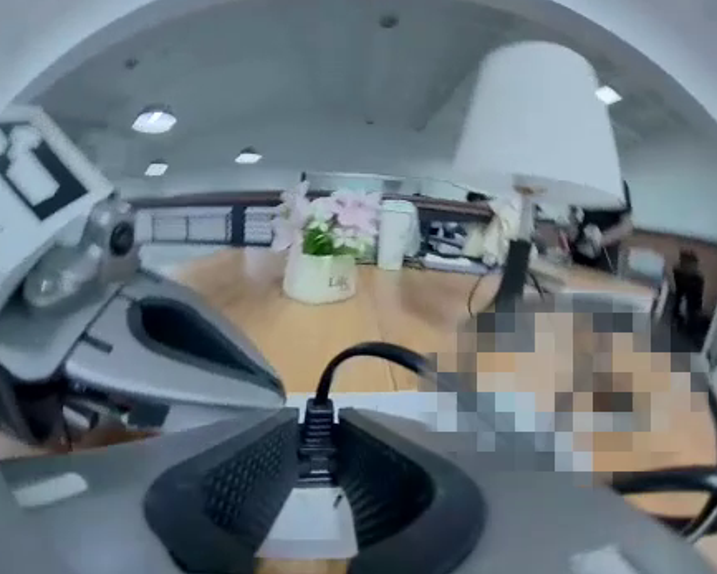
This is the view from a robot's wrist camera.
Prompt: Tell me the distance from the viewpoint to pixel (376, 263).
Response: About 722 mm

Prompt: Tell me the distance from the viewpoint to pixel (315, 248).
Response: About 358 mm

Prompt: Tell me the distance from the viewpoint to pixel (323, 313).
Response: About 359 mm

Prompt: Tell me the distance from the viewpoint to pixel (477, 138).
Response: About 248 mm

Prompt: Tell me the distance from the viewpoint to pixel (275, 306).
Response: About 363 mm

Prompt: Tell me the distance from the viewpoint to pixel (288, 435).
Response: About 94 mm

